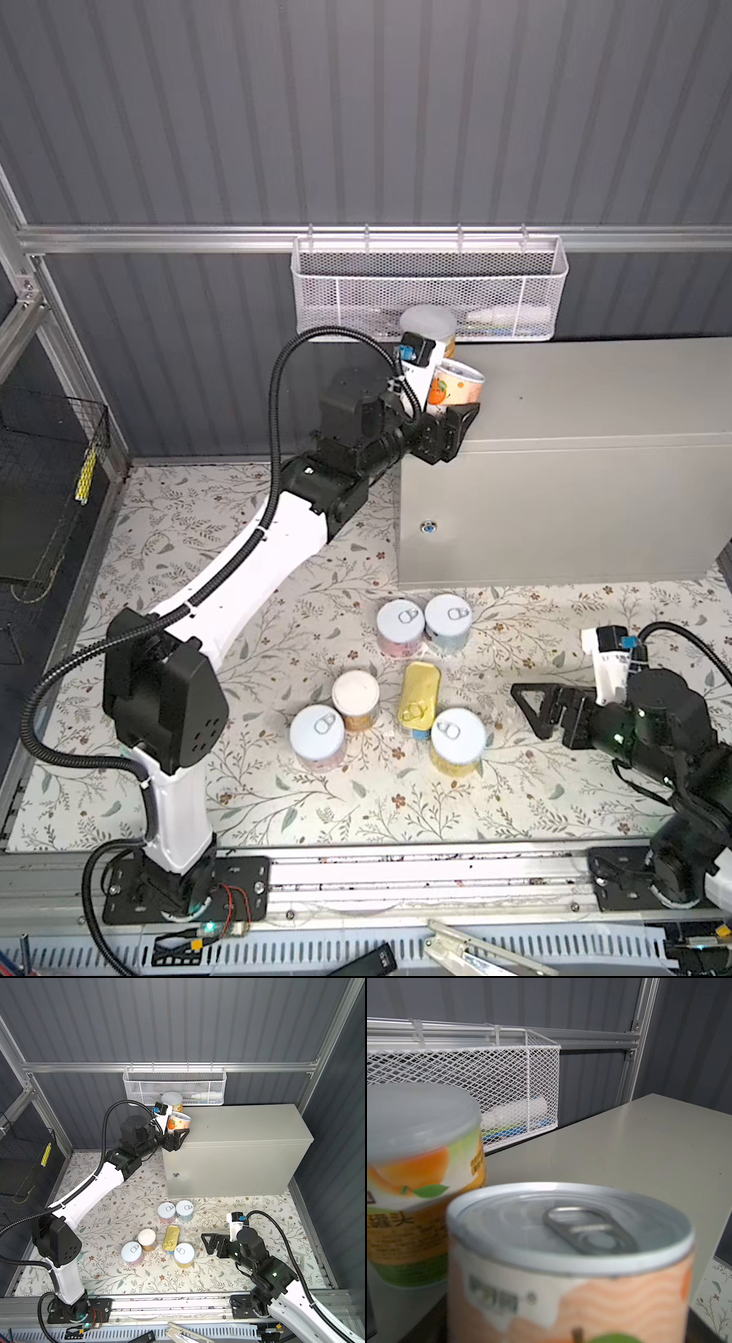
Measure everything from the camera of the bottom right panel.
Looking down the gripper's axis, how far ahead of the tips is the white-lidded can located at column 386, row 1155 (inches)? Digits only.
0.4
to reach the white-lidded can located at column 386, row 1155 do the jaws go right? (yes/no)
No.
